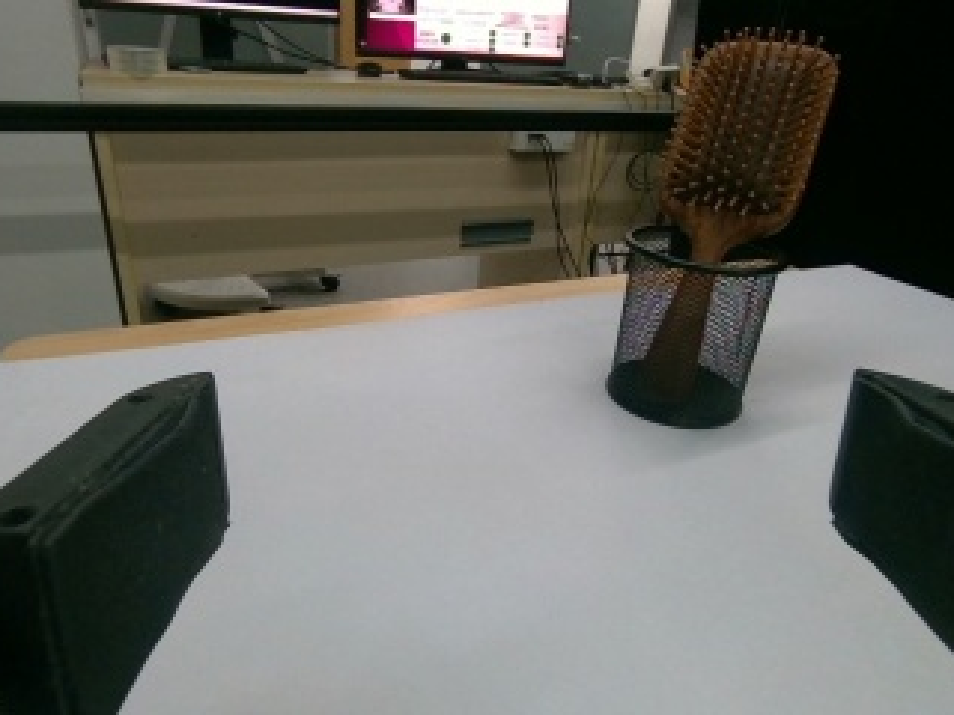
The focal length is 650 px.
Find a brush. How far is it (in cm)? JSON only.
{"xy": [746, 129], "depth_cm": 36.5}
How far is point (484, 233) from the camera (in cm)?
169.8
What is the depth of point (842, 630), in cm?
24.3
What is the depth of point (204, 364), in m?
0.417
